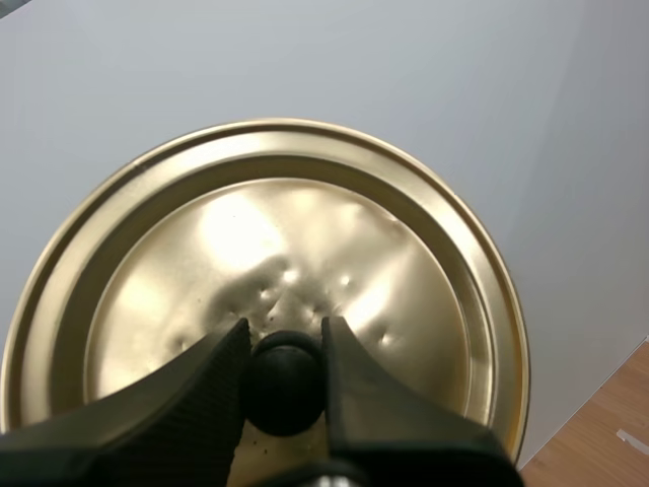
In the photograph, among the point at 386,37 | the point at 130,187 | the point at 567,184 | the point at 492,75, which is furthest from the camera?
the point at 567,184

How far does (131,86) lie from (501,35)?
0.382 m

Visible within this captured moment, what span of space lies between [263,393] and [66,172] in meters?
0.297

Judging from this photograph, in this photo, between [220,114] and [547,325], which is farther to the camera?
[547,325]

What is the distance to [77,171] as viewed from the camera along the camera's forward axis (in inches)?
12.50

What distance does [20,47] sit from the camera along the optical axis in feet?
0.955

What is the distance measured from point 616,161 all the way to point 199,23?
54.6cm

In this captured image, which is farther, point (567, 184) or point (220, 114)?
point (567, 184)

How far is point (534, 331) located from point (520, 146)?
257mm

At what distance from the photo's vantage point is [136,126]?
1.068 feet

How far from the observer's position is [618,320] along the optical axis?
0.608 metres

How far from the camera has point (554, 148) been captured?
0.490 m

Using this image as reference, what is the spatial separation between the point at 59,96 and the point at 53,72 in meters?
0.018

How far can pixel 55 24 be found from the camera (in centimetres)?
29.5

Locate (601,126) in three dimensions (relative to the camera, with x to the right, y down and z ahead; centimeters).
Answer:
(35.4, -15.2, 51.1)

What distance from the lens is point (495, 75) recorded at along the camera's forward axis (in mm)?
438

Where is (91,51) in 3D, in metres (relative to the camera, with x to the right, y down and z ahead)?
(-0.189, -0.150, 0.307)

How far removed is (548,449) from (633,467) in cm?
10.4

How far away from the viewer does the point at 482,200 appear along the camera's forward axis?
466mm

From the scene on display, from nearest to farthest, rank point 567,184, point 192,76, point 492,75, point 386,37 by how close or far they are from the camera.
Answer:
point 192,76 → point 386,37 → point 492,75 → point 567,184

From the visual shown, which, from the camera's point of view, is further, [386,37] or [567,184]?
[567,184]

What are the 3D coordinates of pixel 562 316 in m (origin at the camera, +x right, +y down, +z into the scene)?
(0.330, 0.105, 0.560)

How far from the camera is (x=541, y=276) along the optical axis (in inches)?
20.80
